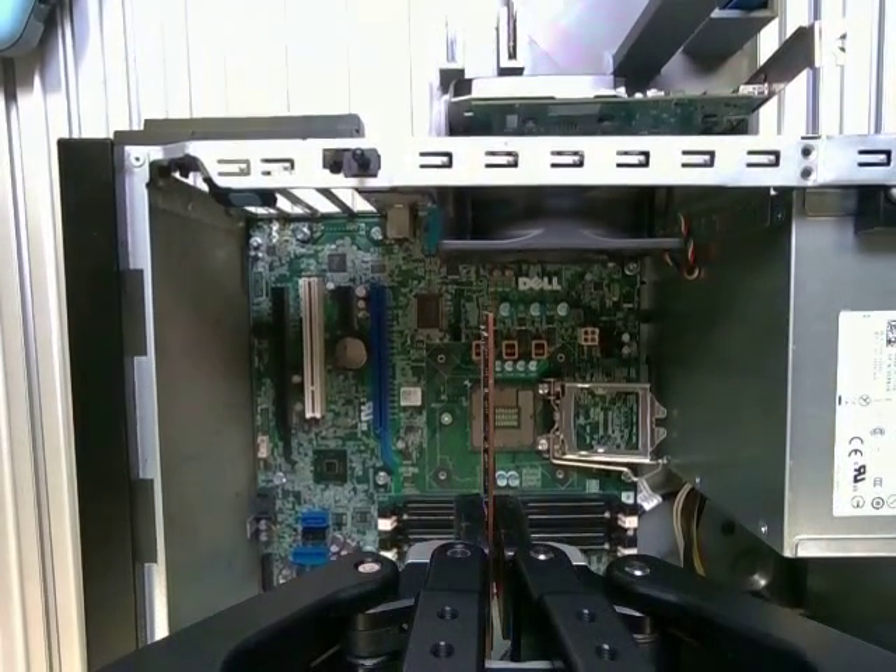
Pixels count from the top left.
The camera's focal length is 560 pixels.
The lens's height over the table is 35.6 centimetres.
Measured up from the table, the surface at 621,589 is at 25.5 centimetres.
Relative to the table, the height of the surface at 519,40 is 1.8 centimetres.
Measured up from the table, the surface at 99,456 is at 16.3 centimetres.
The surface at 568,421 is 1.7 centimetres above the table.
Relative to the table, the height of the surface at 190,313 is 8.0 centimetres.
